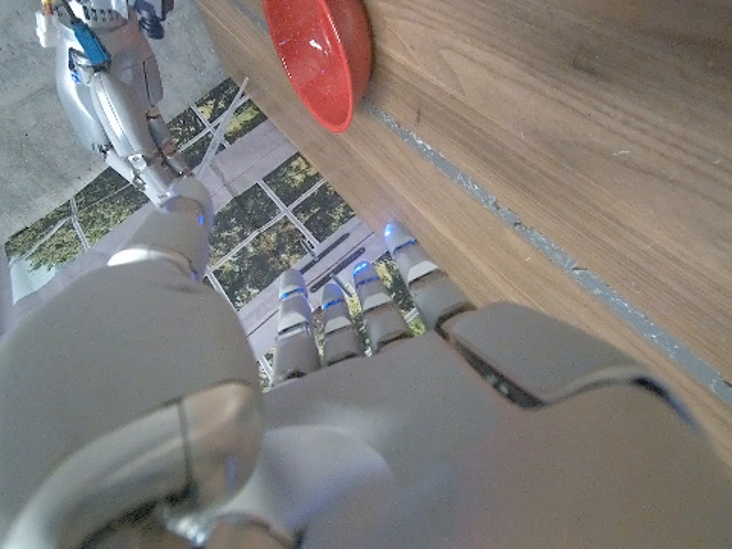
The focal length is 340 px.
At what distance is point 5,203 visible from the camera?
0.751 meters

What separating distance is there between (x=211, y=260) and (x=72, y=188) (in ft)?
1.713

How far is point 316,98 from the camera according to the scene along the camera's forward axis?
16.50 inches

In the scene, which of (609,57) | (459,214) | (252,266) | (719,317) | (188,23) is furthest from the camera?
(188,23)

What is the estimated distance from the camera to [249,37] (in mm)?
626

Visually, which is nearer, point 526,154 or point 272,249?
point 526,154

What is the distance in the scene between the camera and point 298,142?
0.735 meters

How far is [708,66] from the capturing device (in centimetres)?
17.5

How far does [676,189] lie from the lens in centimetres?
21.3

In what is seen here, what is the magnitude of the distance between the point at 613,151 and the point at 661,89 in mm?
39

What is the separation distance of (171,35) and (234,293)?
0.627 m

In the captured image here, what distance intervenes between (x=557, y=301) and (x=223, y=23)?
2.618ft

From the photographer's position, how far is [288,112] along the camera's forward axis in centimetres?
67.4

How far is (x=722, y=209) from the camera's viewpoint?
20.2 cm

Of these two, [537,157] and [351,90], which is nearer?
[537,157]

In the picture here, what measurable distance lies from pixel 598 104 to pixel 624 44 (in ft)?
0.100

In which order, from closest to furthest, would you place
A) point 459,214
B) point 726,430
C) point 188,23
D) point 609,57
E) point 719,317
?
point 609,57 < point 719,317 < point 726,430 < point 459,214 < point 188,23

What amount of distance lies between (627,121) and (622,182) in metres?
0.037

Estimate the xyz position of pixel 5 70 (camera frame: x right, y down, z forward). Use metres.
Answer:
(-0.737, -0.383, 0.630)

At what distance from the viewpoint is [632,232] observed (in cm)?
24.8

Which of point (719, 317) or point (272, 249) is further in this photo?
point (272, 249)

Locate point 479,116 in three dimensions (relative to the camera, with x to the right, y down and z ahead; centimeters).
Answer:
(9.1, -11.8, 29.4)

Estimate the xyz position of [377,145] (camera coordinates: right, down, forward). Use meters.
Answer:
(0.012, -0.157, 0.461)
